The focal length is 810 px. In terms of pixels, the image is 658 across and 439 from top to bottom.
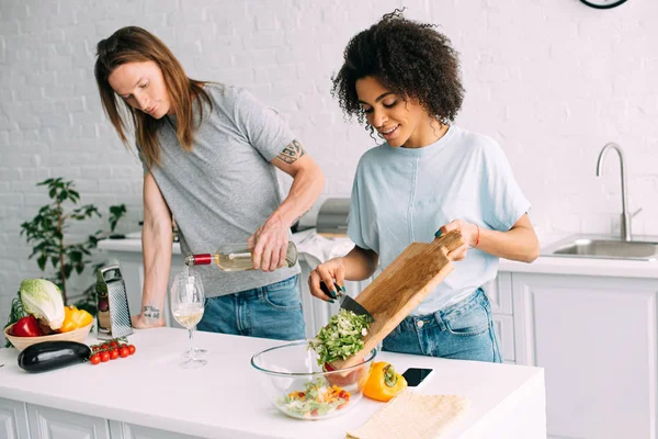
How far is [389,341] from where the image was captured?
2055 millimetres

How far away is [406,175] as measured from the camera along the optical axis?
204 cm

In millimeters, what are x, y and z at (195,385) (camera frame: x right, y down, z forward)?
(-319, 398, 1938)

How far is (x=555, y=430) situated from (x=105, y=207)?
2913 millimetres

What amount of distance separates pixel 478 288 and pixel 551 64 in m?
1.71

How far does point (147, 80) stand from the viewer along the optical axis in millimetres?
2459

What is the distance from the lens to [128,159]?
468 cm

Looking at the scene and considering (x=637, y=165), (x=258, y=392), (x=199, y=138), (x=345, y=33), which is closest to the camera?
(x=258, y=392)

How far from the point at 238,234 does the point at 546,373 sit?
4.33 ft

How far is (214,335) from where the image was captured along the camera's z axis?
7.80 ft

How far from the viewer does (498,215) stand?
1969mm

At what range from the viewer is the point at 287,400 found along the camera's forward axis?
1644 millimetres

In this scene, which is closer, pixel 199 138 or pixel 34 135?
pixel 199 138

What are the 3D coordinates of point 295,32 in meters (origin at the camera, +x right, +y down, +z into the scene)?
(-0.17, -0.93, 4.03)

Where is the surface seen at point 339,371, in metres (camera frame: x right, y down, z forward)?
(0.02, 0.31, 1.62)

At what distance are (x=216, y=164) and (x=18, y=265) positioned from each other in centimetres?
318

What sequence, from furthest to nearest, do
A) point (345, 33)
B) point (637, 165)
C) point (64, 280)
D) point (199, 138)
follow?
1. point (64, 280)
2. point (345, 33)
3. point (637, 165)
4. point (199, 138)

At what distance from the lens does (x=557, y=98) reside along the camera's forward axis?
3.44 m

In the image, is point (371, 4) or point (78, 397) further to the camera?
point (371, 4)

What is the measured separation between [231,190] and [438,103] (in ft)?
2.82

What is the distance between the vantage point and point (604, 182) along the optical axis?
3.39 meters

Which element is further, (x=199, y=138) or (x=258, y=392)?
(x=199, y=138)

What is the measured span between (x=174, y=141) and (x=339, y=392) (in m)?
1.25
